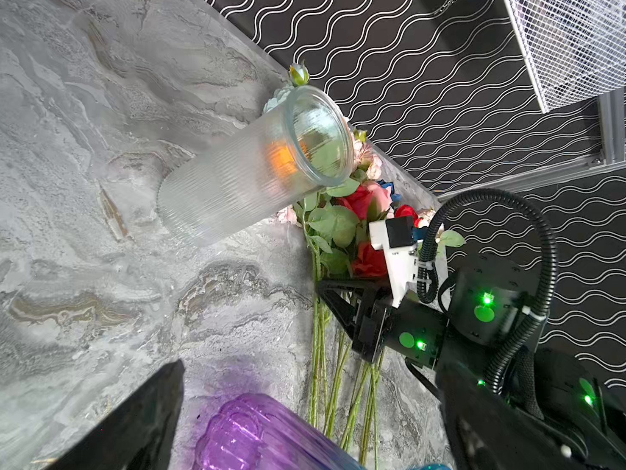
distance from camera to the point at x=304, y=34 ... 44 cm.
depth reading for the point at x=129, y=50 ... 30 cm.
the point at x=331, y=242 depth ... 41 cm.
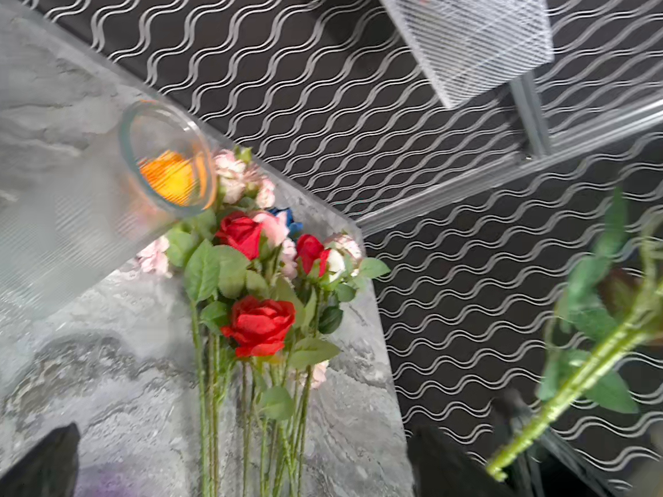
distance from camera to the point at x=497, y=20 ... 39 cm.
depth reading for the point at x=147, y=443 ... 34 cm.
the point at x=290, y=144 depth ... 70 cm.
